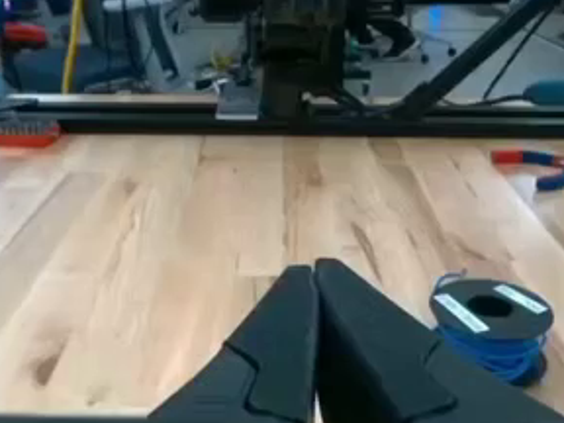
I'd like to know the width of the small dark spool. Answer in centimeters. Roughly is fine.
7cm.

